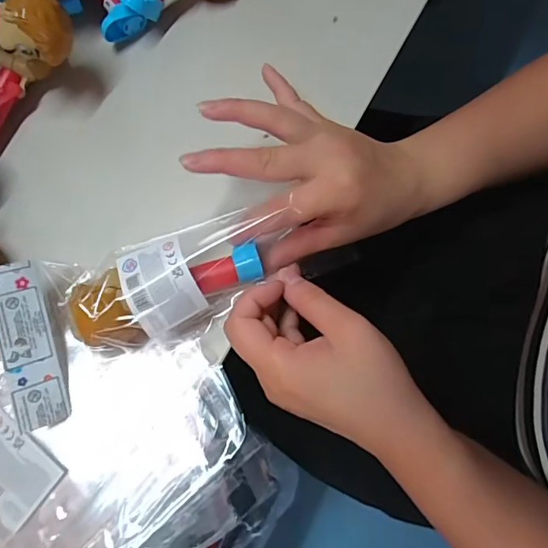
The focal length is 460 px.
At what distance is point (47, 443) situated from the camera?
0.292 metres

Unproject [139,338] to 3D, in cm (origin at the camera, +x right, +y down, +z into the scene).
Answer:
(-8.3, 3.7, 29.2)

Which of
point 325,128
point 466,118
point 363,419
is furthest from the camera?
point 466,118

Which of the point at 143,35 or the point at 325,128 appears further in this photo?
the point at 143,35

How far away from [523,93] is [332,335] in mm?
243

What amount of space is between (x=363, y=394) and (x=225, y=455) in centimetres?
9.6

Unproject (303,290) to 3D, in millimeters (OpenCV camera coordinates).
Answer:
(18, 8, 289)

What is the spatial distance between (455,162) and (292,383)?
0.183 meters

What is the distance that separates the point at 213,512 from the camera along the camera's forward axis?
30.2 centimetres

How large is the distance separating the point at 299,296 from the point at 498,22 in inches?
59.87

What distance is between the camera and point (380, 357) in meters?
0.273

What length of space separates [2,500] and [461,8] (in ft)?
5.170

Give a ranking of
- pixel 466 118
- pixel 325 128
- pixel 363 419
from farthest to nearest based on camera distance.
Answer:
1. pixel 466 118
2. pixel 325 128
3. pixel 363 419

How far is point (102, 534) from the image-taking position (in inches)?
11.23

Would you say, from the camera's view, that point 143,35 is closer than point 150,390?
No

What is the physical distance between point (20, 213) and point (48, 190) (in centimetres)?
2.5

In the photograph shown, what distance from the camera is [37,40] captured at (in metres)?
0.282

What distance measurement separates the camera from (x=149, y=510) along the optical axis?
0.950ft

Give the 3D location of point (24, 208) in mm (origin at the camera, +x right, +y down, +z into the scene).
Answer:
(-182, -50, 331)

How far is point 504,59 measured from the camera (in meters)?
1.451

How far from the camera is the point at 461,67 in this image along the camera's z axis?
1461mm

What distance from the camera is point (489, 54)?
4.715ft

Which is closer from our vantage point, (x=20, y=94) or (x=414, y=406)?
(x=414, y=406)
